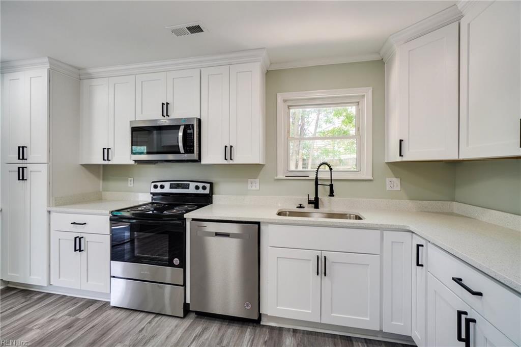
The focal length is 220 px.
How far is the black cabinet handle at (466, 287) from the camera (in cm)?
99.6
